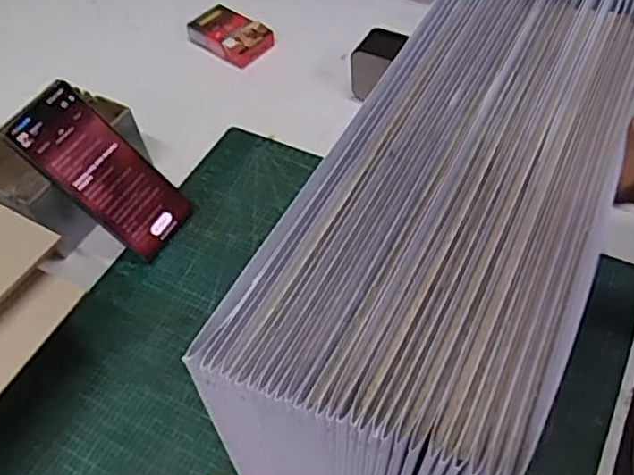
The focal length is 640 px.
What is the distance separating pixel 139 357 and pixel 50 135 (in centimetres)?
20.9

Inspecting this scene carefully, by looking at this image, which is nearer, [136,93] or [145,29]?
[136,93]

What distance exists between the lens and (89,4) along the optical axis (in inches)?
36.22

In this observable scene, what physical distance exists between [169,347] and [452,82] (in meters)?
0.383

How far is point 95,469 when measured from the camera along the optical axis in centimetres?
49.7

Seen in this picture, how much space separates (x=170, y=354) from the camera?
1.797ft

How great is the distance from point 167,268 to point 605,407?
0.395m

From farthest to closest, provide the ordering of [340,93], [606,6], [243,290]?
[340,93] > [606,6] > [243,290]

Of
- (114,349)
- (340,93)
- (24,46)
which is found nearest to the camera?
(114,349)

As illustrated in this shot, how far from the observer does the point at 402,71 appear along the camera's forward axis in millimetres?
256

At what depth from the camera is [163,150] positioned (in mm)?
715

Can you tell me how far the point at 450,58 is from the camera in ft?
0.854

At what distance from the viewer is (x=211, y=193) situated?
2.157ft

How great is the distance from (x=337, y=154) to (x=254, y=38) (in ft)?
1.955

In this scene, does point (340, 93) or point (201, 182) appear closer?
point (201, 182)

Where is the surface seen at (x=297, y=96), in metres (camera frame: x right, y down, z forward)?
(-0.023, -0.166, 0.754)

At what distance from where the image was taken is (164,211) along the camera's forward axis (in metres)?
0.620

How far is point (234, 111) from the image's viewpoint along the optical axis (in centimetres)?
73.1

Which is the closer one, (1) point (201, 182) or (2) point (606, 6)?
(2) point (606, 6)

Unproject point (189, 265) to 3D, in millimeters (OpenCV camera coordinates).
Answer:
(-119, 26, 606)

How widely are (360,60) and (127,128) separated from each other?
25.1cm

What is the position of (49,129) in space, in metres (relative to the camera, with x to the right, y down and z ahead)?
(-0.233, -0.095, 0.572)

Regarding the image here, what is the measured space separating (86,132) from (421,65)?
0.416 meters
